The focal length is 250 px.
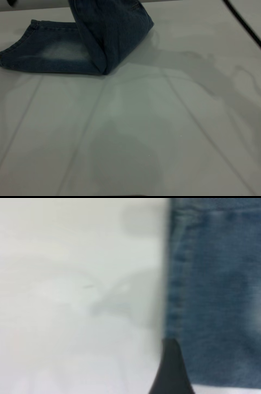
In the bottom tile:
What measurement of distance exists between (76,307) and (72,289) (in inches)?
0.95

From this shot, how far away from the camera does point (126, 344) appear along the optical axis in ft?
1.043

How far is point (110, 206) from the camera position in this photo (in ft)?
1.047

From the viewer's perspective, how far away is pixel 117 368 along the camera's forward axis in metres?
0.322

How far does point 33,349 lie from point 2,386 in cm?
8.0

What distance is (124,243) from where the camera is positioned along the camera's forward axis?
0.314 meters

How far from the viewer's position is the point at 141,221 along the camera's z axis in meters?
0.309

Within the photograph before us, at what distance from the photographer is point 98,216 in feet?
1.058

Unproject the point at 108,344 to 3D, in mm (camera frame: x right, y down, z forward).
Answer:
(-32, 59, 323)

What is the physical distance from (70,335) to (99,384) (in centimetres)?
7.5

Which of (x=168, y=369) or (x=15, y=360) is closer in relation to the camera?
(x=168, y=369)

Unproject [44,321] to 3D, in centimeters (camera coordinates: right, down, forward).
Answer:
(-12.1, 3.1, 34.2)

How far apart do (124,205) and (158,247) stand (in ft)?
0.230

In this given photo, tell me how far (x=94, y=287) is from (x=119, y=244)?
63mm

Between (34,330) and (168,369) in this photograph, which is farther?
(34,330)

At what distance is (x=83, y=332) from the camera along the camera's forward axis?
33.0 centimetres

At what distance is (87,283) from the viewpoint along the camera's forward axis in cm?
32.7

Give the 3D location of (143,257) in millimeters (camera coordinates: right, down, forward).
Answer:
(12, -51, 308)

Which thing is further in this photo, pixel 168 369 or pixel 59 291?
pixel 59 291

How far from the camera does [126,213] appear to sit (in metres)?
0.313

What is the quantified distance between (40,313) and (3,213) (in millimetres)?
154
